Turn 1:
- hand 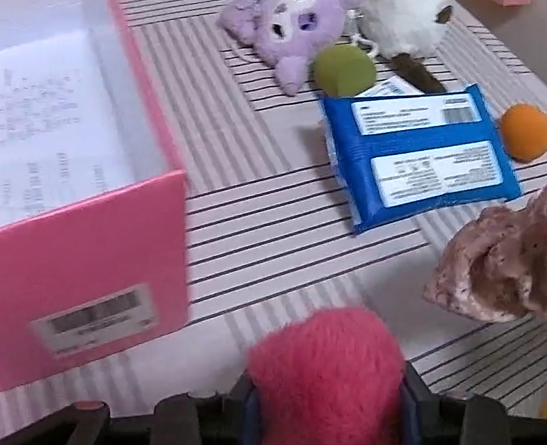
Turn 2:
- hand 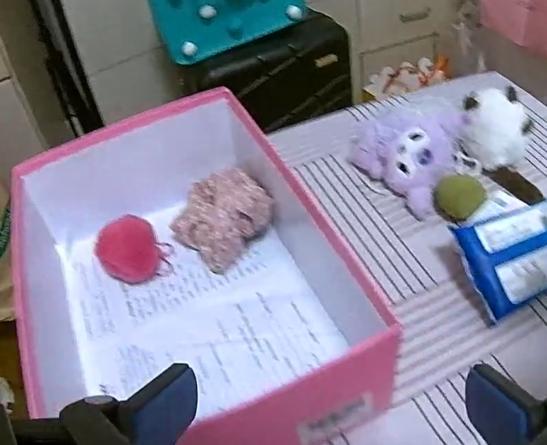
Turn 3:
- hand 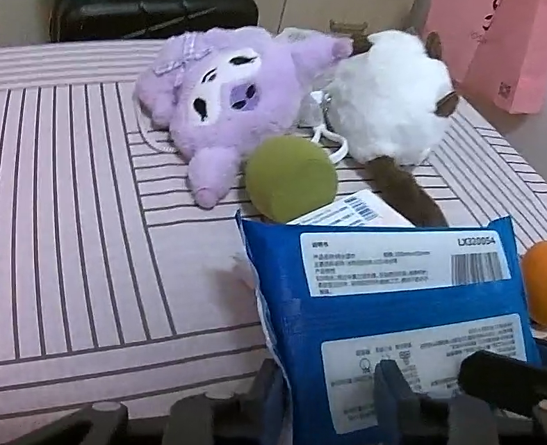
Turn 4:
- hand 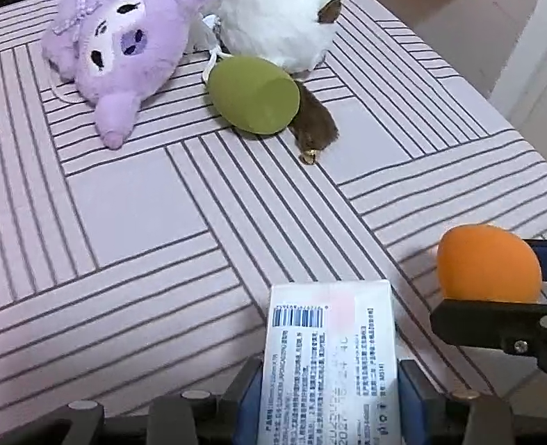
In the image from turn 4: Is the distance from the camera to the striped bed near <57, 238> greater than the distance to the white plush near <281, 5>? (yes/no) no
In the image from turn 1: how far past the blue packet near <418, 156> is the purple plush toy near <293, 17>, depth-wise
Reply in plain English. About 6.0cm further away.
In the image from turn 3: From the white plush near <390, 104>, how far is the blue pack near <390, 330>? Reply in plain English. Close to 14.7cm.
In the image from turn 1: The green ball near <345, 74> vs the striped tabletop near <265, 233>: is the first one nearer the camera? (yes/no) no
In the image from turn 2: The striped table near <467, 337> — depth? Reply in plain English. Estimated at 36.9cm.
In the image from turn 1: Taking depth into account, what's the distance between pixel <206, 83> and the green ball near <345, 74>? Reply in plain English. I'd say 10.1cm.
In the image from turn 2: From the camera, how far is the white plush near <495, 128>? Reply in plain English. Its depth is about 46.4cm.
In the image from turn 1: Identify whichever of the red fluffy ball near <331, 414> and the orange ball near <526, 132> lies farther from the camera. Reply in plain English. I'd go with the orange ball.
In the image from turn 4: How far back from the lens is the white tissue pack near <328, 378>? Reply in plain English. That's 14.5cm.
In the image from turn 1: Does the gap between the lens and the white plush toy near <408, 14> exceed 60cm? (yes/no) no
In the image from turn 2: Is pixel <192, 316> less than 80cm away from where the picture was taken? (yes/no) yes
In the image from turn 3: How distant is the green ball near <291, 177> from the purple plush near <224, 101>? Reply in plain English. About 5.7cm apart.
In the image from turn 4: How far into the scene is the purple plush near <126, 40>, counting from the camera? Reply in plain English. The depth is 26.2cm.
